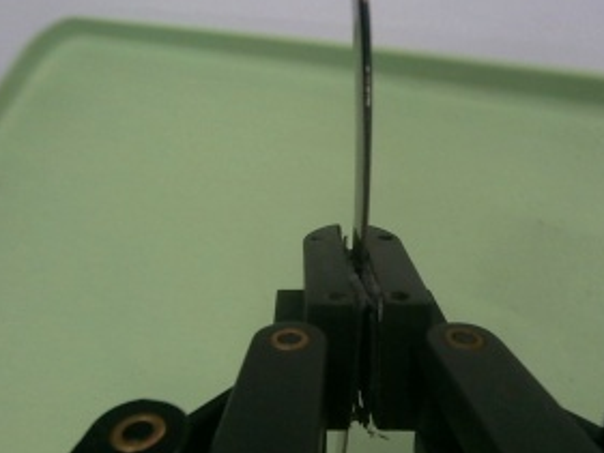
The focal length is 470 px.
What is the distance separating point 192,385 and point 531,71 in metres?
0.17

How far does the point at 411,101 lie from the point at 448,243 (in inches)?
2.46

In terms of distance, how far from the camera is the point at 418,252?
0.534ft

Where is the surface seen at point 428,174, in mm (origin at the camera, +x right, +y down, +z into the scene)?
(47, -19, 172)

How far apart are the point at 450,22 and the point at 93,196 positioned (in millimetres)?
188

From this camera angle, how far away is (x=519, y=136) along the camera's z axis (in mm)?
164

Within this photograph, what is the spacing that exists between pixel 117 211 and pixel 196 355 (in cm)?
8.9

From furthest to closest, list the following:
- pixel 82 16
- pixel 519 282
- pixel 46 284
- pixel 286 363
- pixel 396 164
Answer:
pixel 82 16 → pixel 46 284 → pixel 396 164 → pixel 519 282 → pixel 286 363

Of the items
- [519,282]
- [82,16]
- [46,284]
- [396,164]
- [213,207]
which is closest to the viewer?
[519,282]

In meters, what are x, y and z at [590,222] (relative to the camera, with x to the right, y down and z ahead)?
(0.090, -0.001, 0.144)

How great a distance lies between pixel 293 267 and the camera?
0.589 ft

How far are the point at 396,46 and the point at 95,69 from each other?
182 millimetres

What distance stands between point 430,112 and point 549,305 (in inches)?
3.30

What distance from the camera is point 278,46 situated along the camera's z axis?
0.717ft

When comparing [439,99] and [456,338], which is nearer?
[456,338]

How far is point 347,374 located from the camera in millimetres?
79

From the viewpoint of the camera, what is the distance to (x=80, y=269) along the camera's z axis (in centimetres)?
22.3

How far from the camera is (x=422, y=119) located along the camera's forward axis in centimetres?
18.2

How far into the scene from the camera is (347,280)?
8.8cm

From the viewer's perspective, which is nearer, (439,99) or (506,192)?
(506,192)

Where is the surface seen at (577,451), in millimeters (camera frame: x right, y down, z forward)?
(29, 24, 48)

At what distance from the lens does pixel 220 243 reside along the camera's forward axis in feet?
0.65

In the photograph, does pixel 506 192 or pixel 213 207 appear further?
pixel 213 207
